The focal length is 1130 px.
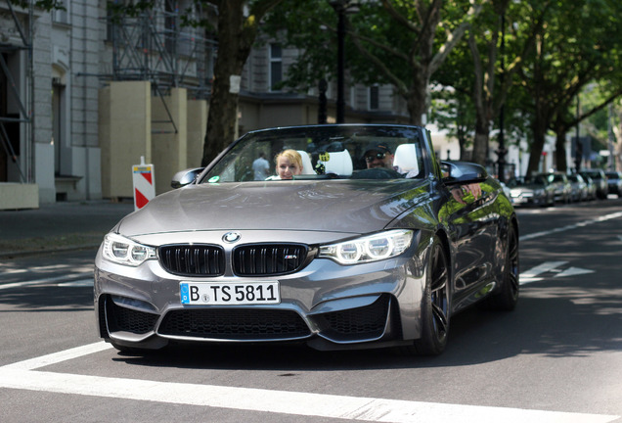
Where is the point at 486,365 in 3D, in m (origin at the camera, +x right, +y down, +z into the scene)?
(1.02, 0.89, 6.54)

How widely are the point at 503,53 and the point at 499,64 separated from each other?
7281mm

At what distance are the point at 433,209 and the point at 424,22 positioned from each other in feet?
90.7

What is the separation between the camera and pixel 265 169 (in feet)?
26.0

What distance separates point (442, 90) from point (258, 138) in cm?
4591

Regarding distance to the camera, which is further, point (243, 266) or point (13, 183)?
point (13, 183)

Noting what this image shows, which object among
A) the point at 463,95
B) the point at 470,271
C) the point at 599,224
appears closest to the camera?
the point at 470,271

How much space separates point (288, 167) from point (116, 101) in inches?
1049

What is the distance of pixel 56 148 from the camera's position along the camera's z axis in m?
33.0

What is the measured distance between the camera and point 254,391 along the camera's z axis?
5.71 meters

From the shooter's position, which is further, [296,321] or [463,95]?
[463,95]

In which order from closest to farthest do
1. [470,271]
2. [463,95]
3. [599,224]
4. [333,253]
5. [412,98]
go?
[333,253] < [470,271] < [599,224] < [412,98] < [463,95]

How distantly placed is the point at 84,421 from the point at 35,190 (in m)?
23.2

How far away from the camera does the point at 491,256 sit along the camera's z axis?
8500mm

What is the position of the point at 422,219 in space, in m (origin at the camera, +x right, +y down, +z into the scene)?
(0.65, 0.05, 6.58)

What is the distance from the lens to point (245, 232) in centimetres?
614

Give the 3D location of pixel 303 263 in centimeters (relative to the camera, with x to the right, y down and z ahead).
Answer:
(-4, 28, 607)

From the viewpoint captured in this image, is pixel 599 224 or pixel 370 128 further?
pixel 599 224

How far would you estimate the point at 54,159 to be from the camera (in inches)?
1260

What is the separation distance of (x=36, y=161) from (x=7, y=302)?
67.3 feet

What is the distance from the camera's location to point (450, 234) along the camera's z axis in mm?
7090

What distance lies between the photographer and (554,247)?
57.4 ft

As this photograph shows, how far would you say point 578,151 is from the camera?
72.4m
